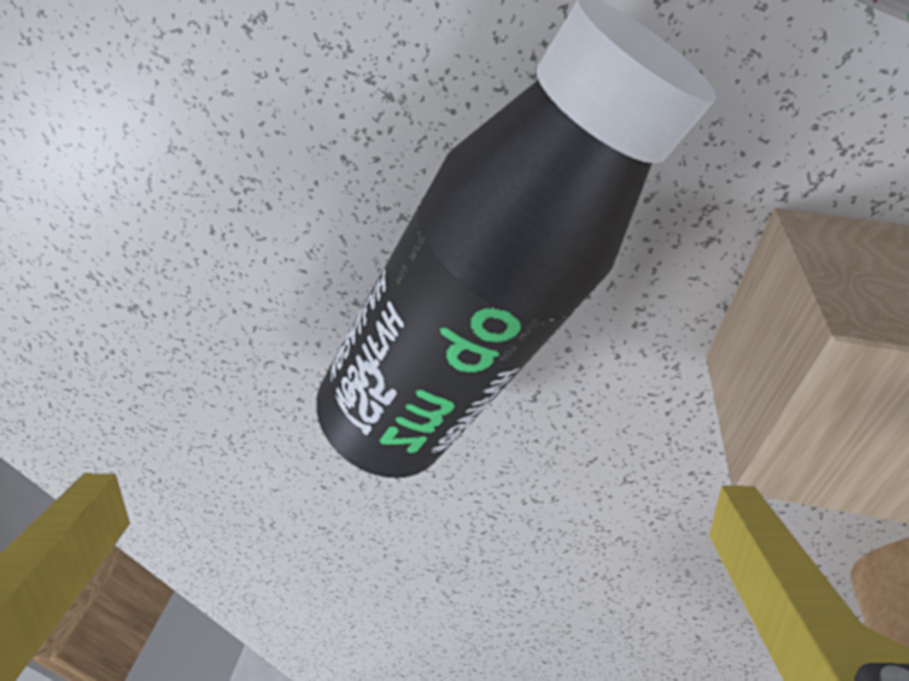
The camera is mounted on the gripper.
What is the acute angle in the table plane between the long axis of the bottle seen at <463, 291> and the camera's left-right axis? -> 62°
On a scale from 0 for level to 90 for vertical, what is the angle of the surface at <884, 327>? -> 90°
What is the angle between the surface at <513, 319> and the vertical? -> 74°
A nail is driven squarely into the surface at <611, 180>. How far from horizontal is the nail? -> 59°
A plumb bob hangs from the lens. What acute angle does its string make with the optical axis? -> 42°
